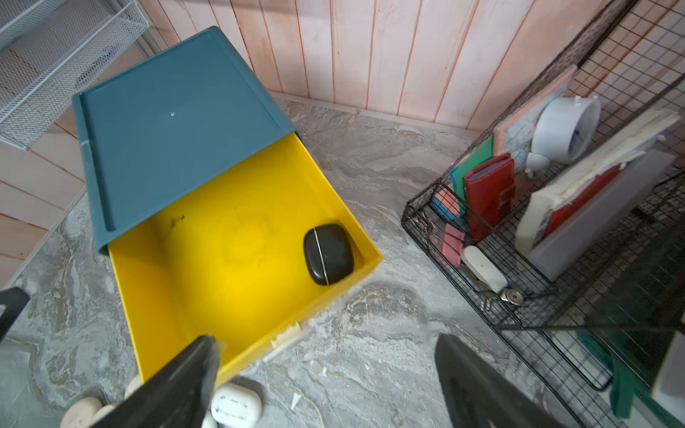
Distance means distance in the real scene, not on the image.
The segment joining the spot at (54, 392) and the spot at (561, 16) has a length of 87.8 cm.
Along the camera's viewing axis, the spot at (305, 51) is 49.7 cm out.
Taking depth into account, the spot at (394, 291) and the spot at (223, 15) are 61.3 cm apart.
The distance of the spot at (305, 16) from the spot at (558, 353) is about 61.4 cm.
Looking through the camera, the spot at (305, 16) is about 44.3 cm away.
